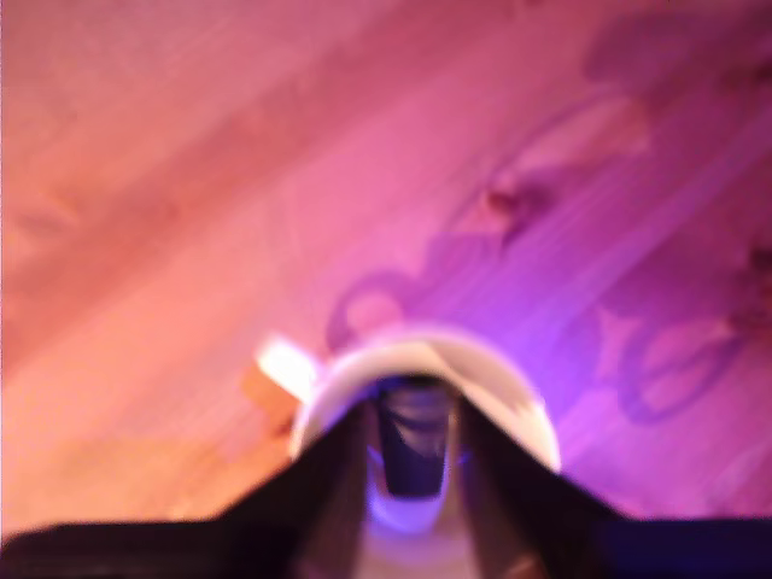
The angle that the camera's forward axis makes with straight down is 14 deg.
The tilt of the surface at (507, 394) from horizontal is 77 deg.
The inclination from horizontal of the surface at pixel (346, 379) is 79 deg.
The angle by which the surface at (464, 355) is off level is 79 deg.
